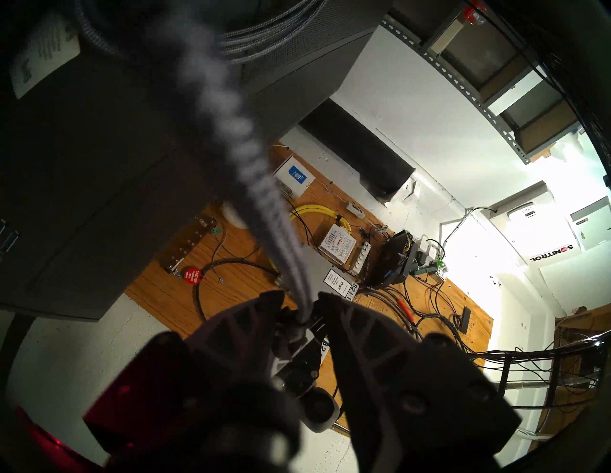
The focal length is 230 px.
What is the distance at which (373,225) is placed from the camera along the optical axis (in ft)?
4.93

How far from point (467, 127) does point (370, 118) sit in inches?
25.48

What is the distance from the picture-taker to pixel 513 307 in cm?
188.6

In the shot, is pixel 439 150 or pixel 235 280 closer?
pixel 235 280

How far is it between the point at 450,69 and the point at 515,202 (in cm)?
104.8

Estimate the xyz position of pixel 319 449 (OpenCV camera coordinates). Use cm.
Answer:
(7.7, 104.4, 96.4)

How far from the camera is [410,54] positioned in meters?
1.17

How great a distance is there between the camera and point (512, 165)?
128.2cm

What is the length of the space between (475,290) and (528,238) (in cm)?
57.6

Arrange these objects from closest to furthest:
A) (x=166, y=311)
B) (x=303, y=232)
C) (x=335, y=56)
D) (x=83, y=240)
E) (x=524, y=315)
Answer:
1. (x=83, y=240)
2. (x=335, y=56)
3. (x=166, y=311)
4. (x=303, y=232)
5. (x=524, y=315)

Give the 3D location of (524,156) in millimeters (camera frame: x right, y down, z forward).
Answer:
(1111, -389, 962)

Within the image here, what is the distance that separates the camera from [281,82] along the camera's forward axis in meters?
0.24

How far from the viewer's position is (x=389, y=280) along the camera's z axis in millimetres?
1181

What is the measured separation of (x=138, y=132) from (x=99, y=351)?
3.840 feet

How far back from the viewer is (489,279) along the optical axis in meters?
1.85

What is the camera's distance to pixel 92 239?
14.2 centimetres

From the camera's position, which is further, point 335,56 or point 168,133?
point 335,56
